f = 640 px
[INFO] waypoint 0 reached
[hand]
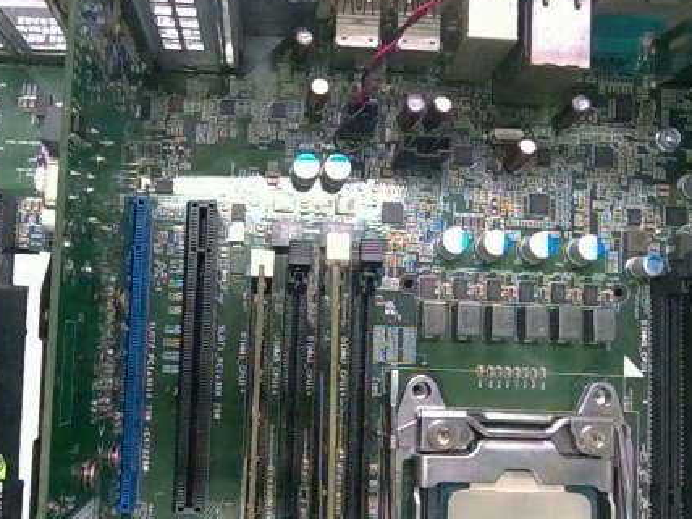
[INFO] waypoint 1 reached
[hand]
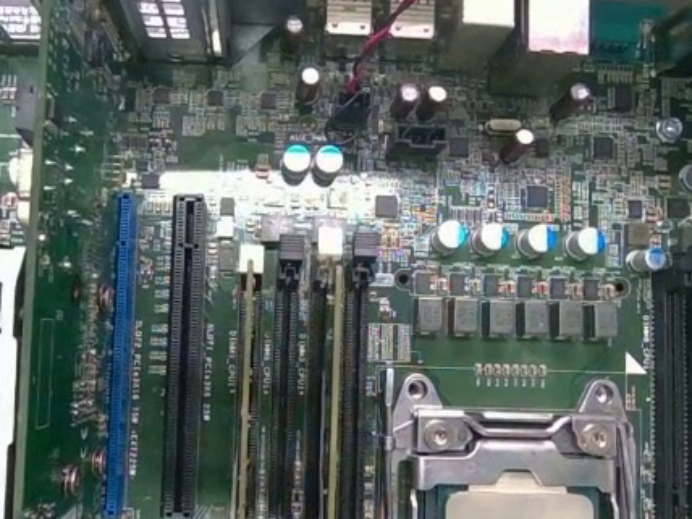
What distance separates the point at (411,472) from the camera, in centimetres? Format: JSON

{"value_cm": 18.0}

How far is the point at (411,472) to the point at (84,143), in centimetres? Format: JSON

{"value_cm": 12.3}

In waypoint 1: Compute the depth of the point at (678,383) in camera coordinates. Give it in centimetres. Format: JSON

{"value_cm": 19.5}

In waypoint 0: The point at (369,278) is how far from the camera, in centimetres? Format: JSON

{"value_cm": 18.5}

